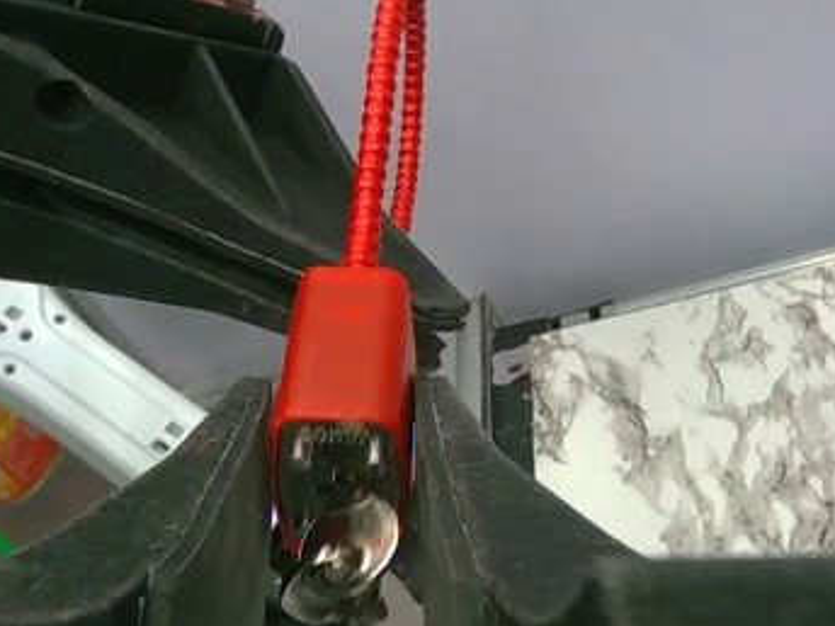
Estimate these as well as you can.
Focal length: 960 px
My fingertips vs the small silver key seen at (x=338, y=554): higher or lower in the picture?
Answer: The fingertips are higher in the picture.
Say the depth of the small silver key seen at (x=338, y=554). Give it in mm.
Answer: The small silver key seen at (x=338, y=554) sits about 122 mm away.
